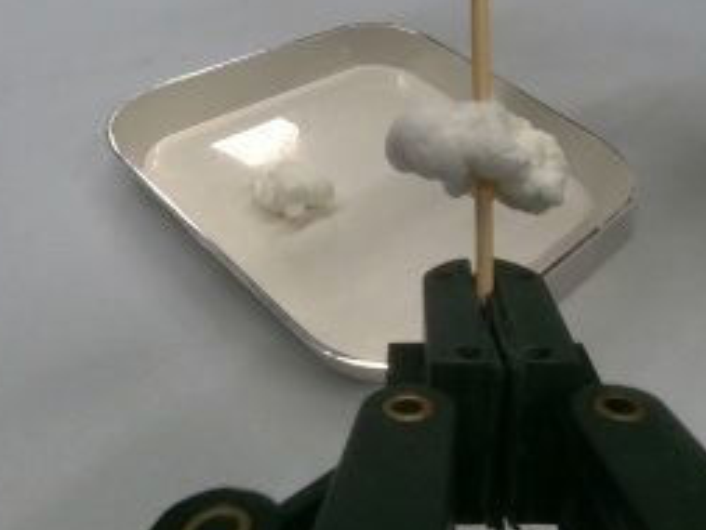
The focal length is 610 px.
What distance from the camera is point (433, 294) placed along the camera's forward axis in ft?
0.314

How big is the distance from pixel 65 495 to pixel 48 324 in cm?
5.2

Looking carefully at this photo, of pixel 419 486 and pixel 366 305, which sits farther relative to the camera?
pixel 366 305

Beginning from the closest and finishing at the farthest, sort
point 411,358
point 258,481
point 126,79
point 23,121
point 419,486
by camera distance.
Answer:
point 419,486 < point 411,358 < point 258,481 < point 23,121 < point 126,79

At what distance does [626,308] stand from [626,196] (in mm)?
44

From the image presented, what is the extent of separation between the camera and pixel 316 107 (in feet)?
0.852

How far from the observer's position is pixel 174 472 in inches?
5.99

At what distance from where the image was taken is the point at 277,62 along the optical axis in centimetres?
25.8

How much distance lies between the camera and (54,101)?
251mm

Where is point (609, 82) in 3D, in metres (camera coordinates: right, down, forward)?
(0.135, -0.096, 0.306)

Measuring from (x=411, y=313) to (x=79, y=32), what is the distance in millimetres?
210

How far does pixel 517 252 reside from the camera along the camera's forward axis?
0.693 ft

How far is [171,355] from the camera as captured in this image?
0.175 metres

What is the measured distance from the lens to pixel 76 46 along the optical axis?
0.918 feet

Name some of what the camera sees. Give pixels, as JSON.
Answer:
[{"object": "thin wooden skewer", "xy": [481, 26]}]

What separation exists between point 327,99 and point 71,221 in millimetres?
115

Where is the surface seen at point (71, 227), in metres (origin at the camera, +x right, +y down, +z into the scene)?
(-0.090, -0.012, 0.206)

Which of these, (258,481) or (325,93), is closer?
(258,481)
